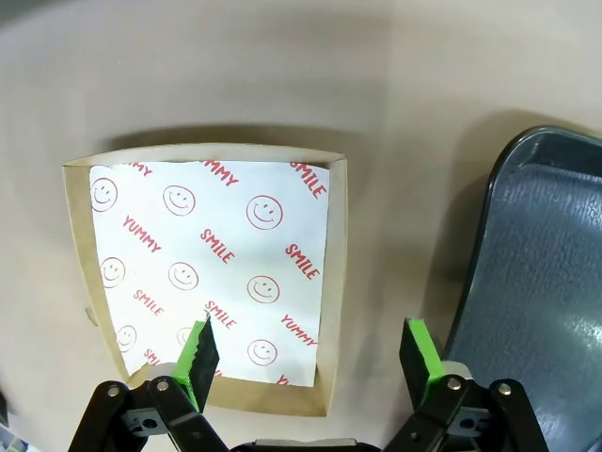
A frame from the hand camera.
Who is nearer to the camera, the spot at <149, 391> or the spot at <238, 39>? the spot at <149, 391>
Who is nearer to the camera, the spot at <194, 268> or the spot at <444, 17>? the spot at <444, 17>
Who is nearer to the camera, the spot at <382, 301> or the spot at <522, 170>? the spot at <522, 170>
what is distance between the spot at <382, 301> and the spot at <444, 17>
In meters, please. approximately 0.149 m
